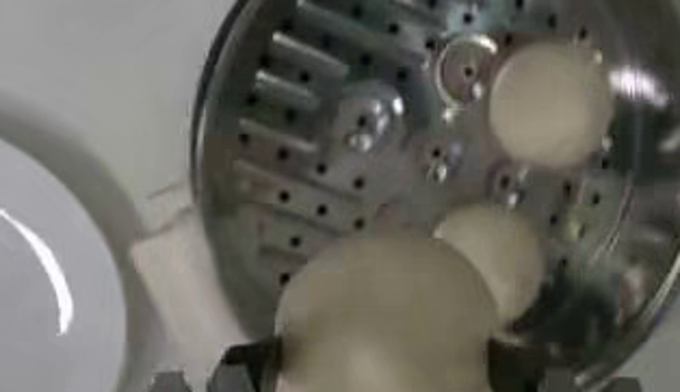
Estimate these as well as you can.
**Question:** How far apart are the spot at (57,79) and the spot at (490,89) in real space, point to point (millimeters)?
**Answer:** 306 mm

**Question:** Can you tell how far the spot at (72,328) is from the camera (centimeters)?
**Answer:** 54 cm

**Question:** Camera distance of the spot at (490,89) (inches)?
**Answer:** 17 in

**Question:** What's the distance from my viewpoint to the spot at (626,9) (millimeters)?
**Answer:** 423 mm

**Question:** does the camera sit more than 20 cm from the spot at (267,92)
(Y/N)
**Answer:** Y

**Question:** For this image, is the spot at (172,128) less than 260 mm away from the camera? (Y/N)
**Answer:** N

